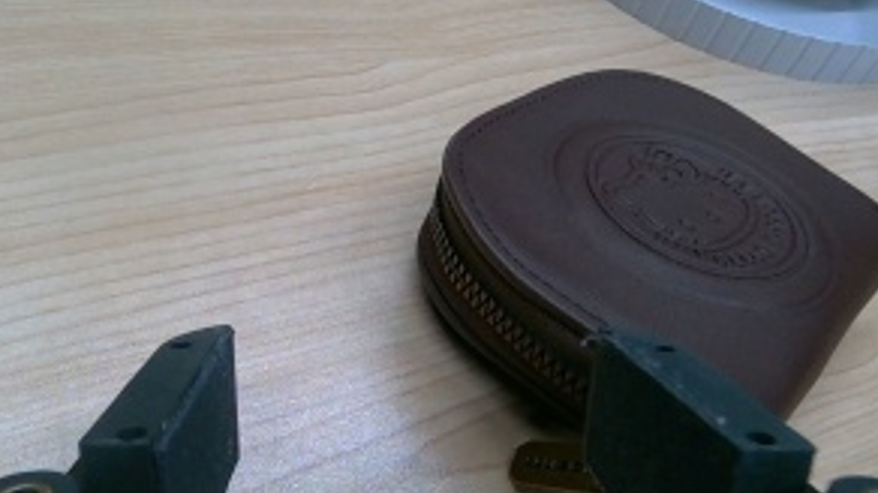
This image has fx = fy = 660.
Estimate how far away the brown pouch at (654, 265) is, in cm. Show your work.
Actual span ≈ 8.4 cm
Opposite edges: (459, 135), (816, 373)
Apparent span = √((816 - 459)² + (373 - 135)²) = 429 px
Distance = focal length × actual span / apparent span = 660 × 8.4 / 429 = 12.9 cm
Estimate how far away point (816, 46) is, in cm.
23.4
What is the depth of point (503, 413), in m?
0.14
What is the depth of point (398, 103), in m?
0.20
